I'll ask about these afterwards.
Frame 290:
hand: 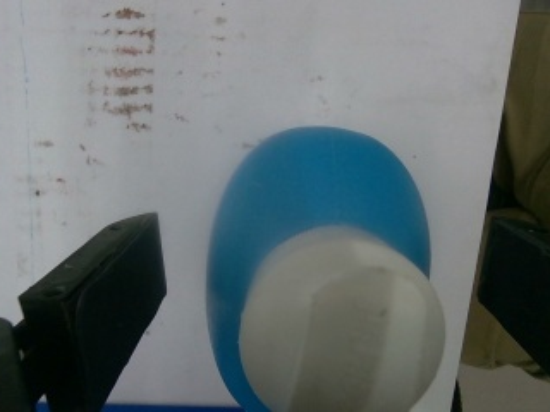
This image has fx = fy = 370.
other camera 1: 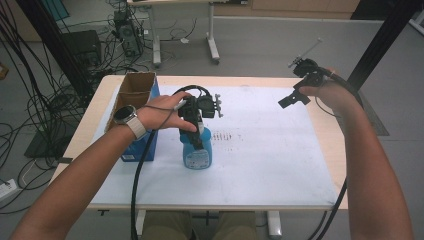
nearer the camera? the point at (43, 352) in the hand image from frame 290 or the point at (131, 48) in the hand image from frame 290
point at (43, 352) in the hand image from frame 290
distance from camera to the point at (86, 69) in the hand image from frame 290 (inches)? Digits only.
9.0
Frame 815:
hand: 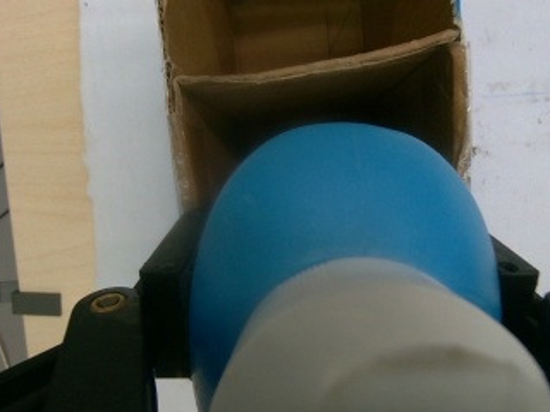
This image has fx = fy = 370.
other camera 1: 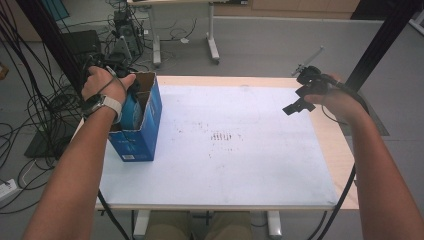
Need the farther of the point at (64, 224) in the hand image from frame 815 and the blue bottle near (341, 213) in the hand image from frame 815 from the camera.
point at (64, 224) in the hand image from frame 815
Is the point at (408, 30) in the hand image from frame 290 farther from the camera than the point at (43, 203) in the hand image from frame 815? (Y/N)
N
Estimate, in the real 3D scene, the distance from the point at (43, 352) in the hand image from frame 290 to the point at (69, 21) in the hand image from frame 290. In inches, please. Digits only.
8.9
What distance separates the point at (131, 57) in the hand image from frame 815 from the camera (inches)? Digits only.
11.3
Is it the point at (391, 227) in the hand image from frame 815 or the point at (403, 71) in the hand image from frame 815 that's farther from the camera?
point at (403, 71) in the hand image from frame 815
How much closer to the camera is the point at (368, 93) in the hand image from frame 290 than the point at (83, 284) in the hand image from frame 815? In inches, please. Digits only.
3.5
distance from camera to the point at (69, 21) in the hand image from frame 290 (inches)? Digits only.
8.8
